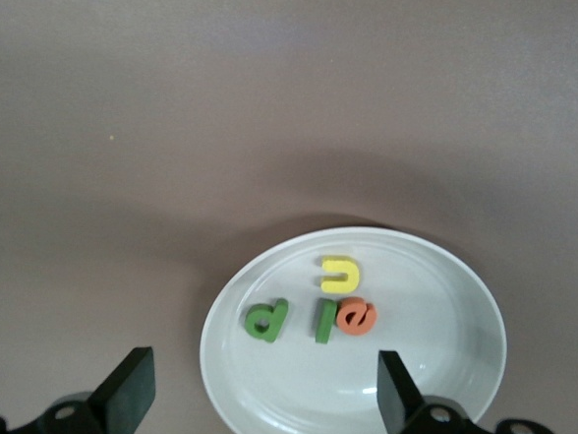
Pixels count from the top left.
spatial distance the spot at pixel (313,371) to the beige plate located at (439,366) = 0.089 m
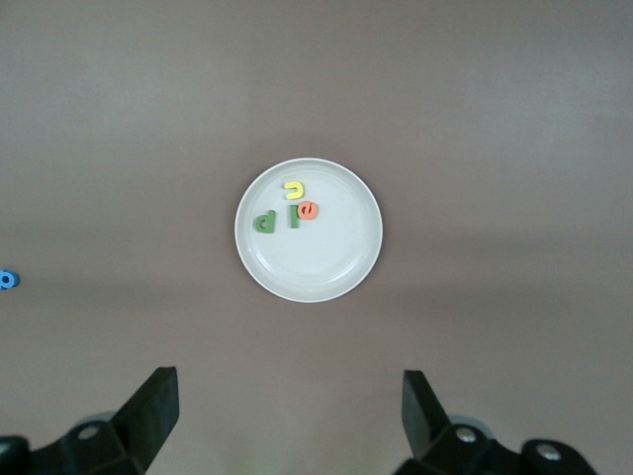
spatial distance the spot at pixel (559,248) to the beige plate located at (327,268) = 0.330 m
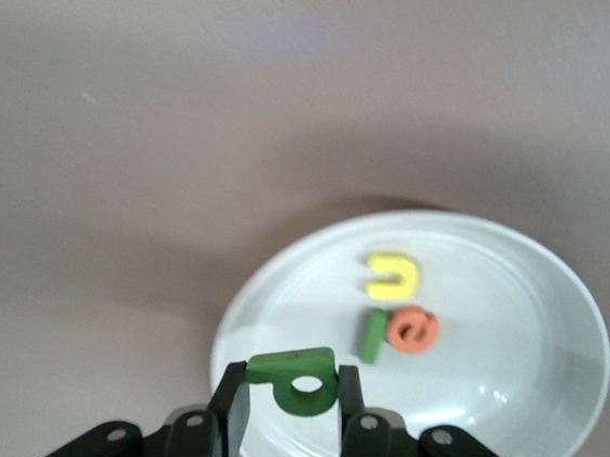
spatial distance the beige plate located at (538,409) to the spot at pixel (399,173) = 0.154 m
